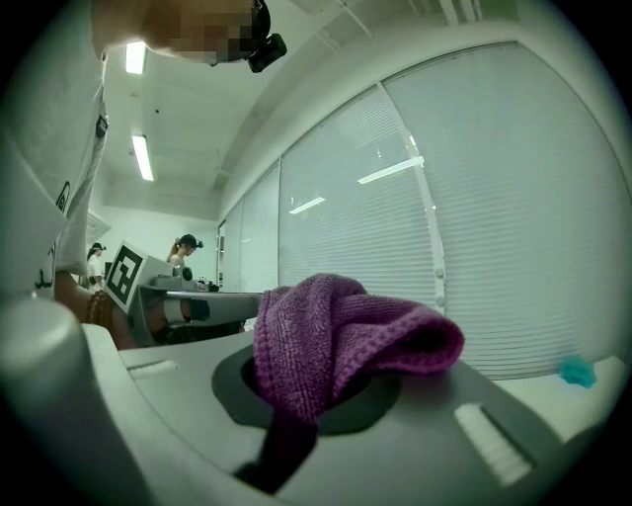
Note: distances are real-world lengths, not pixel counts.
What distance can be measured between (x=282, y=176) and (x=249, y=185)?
92.9 cm

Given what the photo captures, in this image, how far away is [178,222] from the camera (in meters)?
2.98

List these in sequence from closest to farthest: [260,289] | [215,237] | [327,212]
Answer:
[327,212] → [260,289] → [215,237]

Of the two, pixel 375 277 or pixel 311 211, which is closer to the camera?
pixel 375 277

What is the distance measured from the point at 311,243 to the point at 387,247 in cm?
50.3

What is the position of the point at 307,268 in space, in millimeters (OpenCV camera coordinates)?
(-41, 134, 1008)

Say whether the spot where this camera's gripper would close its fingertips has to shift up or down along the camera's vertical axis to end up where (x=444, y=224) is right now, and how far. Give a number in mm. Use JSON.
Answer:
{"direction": "up", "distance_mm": 146}

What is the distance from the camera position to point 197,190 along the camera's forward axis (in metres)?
3.32

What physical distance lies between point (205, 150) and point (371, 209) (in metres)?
3.27

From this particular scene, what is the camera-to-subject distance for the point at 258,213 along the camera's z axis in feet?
5.55

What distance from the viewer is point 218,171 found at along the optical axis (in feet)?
9.30

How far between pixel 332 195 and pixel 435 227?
603 mm

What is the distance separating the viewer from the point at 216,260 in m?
3.60

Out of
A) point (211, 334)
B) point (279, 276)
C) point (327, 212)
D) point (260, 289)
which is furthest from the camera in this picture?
point (260, 289)

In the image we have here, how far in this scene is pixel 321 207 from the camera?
3.145 ft

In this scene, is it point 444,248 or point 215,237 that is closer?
point 444,248

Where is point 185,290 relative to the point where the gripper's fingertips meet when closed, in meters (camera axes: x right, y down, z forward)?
(-0.164, 0.002, 0.053)

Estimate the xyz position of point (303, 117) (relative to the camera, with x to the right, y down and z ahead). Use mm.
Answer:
(-98, -1291, 1190)

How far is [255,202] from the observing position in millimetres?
1800

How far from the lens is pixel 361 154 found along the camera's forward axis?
756mm

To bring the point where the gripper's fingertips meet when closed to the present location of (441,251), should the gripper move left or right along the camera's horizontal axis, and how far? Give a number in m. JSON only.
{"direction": "right", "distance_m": 0.497}

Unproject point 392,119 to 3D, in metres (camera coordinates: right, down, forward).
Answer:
(0.435, -0.714, 0.613)

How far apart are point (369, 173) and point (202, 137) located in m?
2.96

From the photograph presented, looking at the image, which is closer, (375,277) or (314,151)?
(375,277)

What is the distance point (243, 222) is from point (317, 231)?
1.55 meters

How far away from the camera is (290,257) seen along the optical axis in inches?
45.51

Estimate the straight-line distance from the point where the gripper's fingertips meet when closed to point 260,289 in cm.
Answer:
155.8
